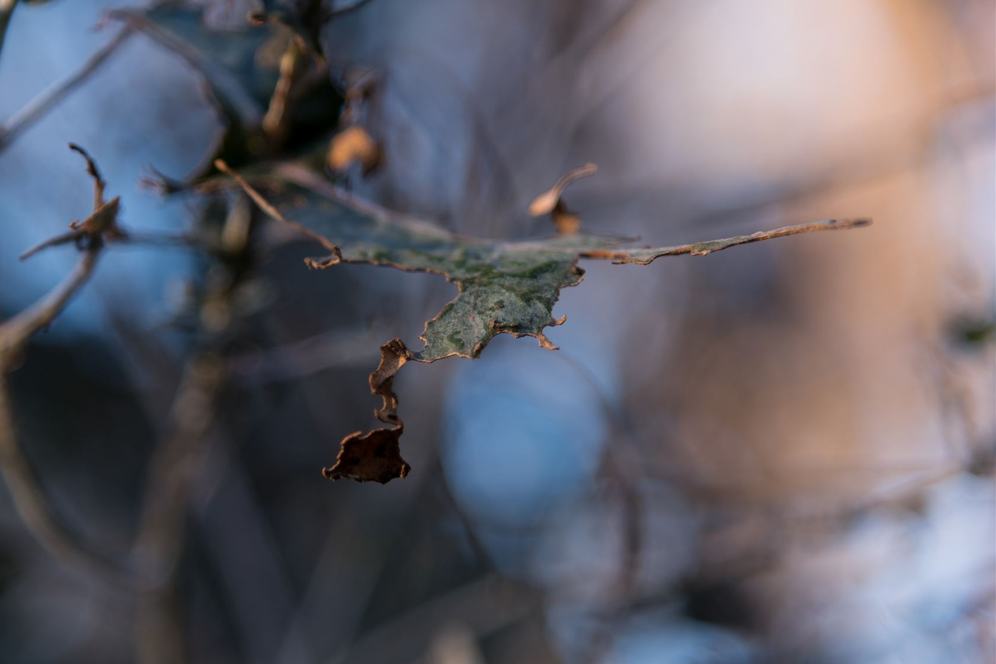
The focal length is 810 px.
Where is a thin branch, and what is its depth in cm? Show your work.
Position in the image: (730, 241)
Endpoints: (586, 255), (869, 218)
Size in the image = sqrt((869 - 586)^2 + (255 - 218)^2) = 285 px
True size: about 2.9 cm
Distance = focal length * true size / size in the image = 810 * 2.9 / 285 = 8.2 cm
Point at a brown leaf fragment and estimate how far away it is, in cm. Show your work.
Position in the image: (380, 440)
Endpoints: (363, 481), (400, 340)
Size in the image = sqrt((400 - 363)^2 + (481 - 340)^2) = 146 px
True size: about 1.5 cm
Distance = focal length * true size / size in the image = 810 * 1.5 / 146 = 8.3 cm
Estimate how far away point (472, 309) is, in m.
0.088
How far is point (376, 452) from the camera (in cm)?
8.5
